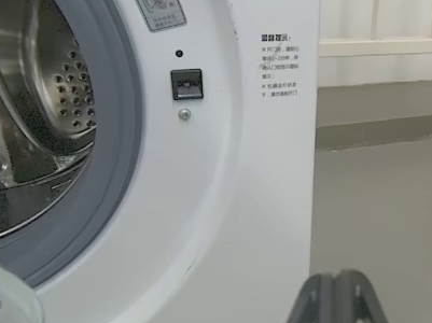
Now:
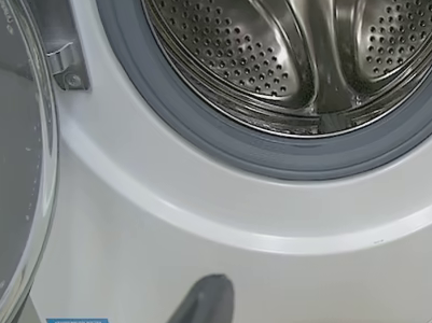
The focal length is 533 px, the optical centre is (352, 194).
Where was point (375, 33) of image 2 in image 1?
[63, 83]
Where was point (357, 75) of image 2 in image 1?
[51, 134]
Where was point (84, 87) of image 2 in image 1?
out of view
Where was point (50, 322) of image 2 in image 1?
out of view
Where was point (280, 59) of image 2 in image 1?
out of view
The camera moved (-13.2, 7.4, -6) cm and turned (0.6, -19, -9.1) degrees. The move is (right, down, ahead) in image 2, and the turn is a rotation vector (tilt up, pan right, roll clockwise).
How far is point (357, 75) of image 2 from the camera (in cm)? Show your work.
Match in image 1: (51, 134)
Lens distortion: small
Without the rotation = (51, 134) rotated by (-0.6, 19, 9.1) degrees = (264, 118)
Disparity in x = 264 - 357 = -93 px
Pixels from centre = 264 - 352 = -88 px
Depth = (focal length * move right - pixels from centre * move ahead) / disparity = (533 * (-13.2) - (-88) * (-6)) / (-93) = (-7035.6 - 528) / (-93) = -7563.6 / (-93) = 81.3 cm
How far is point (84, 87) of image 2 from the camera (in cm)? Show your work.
Match in image 1: out of view, so can't triangulate
Estimated depth ~ 43.1 cm
